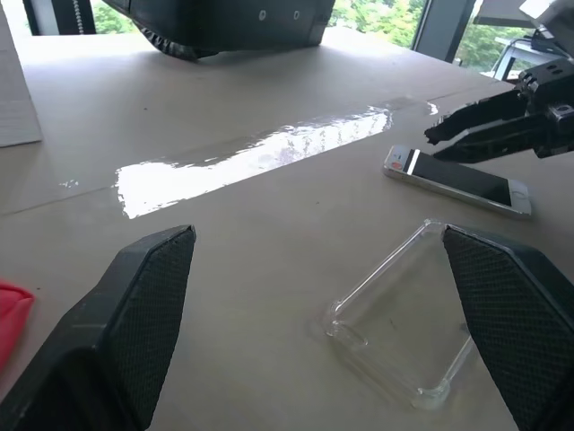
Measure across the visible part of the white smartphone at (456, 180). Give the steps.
True span ≈ 12.0 cm
Opposite edges: (385, 158), (530, 203)
Apparent span = sqrt((530 - 385)^2 + (203 - 158)^2) = 152 px
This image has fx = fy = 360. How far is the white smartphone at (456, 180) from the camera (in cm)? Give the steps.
Depth = focal length * true span / apparent span = 360 * 12.0 / 152 = 28.4 cm
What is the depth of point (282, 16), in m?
0.49
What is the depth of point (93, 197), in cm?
22.2
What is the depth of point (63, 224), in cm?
19.9
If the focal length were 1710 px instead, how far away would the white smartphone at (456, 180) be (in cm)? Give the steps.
Depth = focal length * true span / apparent span = 1710 * 12.0 / 152 = 135.0 cm
